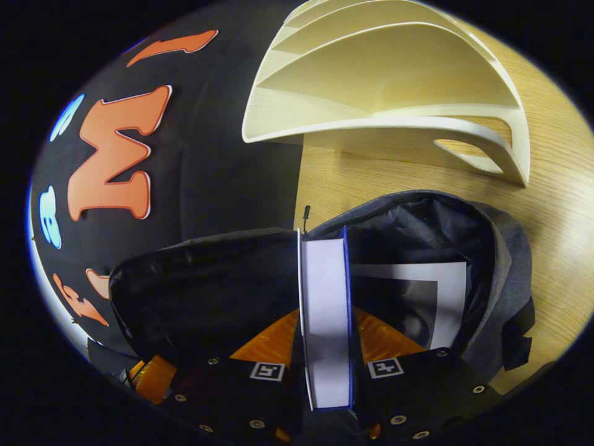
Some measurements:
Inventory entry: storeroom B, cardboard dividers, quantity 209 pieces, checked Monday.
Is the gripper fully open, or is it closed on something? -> Closed on something
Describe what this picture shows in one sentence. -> A wide-angle view of a gripper with orange fingers holding a book over an open dark bag, with a cream-coloured rack on a wooden surface and colourful letters on a black surface nearby.
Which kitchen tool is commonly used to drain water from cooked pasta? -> A colander
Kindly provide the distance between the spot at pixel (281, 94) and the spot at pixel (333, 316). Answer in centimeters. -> 26.0 centimeters
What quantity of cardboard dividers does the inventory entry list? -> 209 pieces
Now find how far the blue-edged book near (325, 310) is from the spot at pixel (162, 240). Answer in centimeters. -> 48.3 centimeters
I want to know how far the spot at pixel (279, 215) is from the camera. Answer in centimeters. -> 56.4 centimeters
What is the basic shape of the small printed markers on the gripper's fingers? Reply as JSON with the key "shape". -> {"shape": "square"}
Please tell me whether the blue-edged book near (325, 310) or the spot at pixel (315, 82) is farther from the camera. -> The spot at pixel (315, 82)
